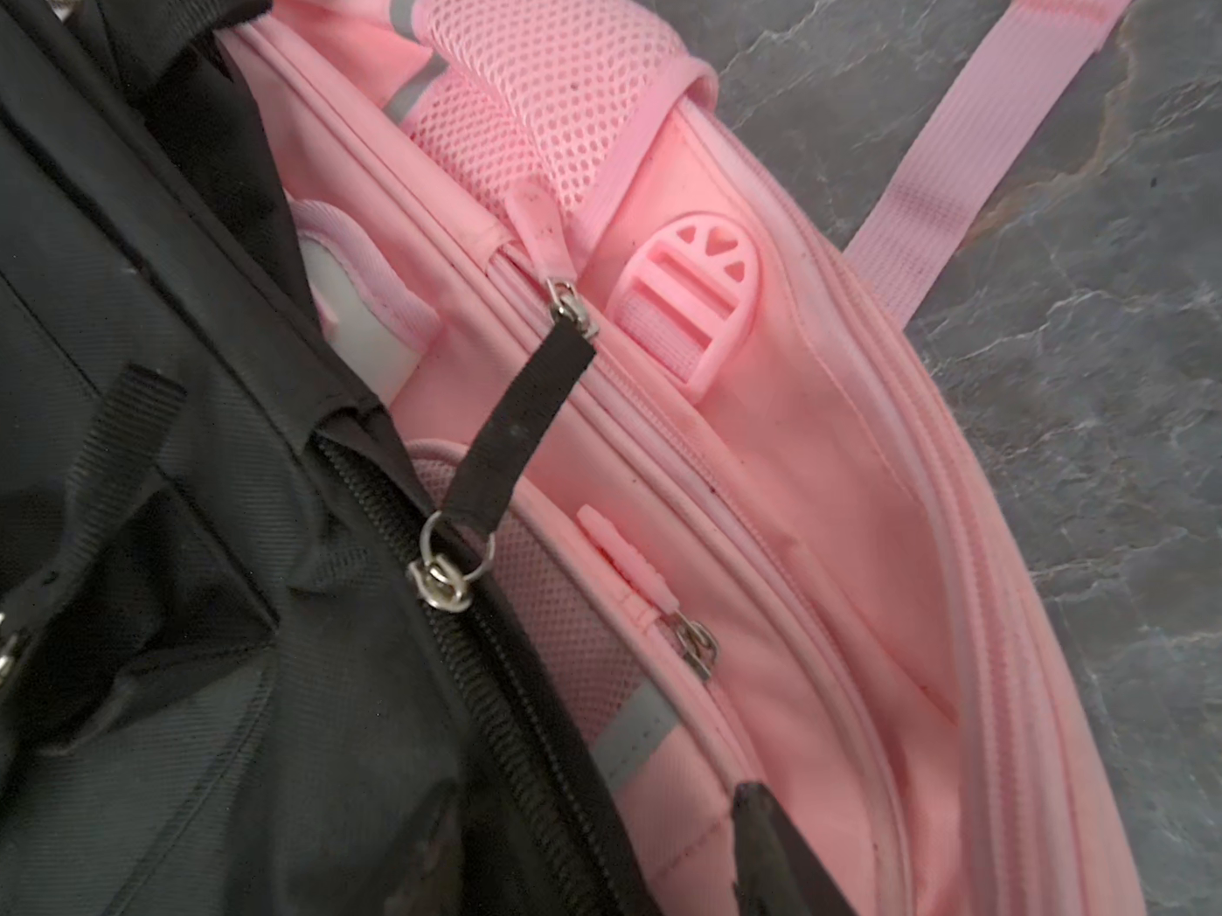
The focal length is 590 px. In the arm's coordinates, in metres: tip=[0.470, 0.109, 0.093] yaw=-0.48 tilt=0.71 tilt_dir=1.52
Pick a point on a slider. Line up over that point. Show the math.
Slider: pixel (437, 586)
Where the gripper would land: (633, 776)
Offset right in the picture ~ -0.028 m
Offset up in the picture ~ 0.035 m
Picture right, in the arm's axes = (cos(yaw), sin(yaw)) = (cos(-0.48), sin(-0.48)) = (0.887, -0.462)
Picture up, in the arm's axes = (-sin(yaw), cos(yaw)) = (0.462, 0.887)
Move = offset right * picture right + offset up * picture up = -0.028 * (0.887, -0.462) + 0.035 * (0.462, 0.887) = (-0.009, 0.044) m
New position = tip + move = (0.470, 0.109) + (-0.009, 0.044) = (0.461, 0.153) m
Distance to move = sqrt((-0.009)**2 + 0.044**2) = 0.045 m
Lined up to begin with (within 0.02 m)? 0.045 >= 0.02, so no
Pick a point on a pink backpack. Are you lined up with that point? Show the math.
Pink backpack: pixel (787, 481)
Where the gripper would land: (633, 776)
Offset right in the picture ~ 0.032 m
Offset up in the picture ~ 0.058 m
Picture right, in the arm's axes = (cos(yaw), sin(yaw)) = (cos(-0.48), sin(-0.48)) = (0.887, -0.462)
Picture up, in the arm's axes = (-sin(yaw), cos(yaw)) = (0.462, 0.887)
Move = offset right * picture right + offset up * picture up = 0.032 * (0.887, -0.462) + 0.058 * (0.462, 0.887) = (0.055, 0.037) m
New position = tip + move = (0.470, 0.109) + (0.055, 0.037) = (0.525, 0.146) m
Distance to move = sqrt(0.055**2 + 0.037**2) = 0.066 m
Lined up (within 0.02 m)? 0.066 >= 0.02, so no
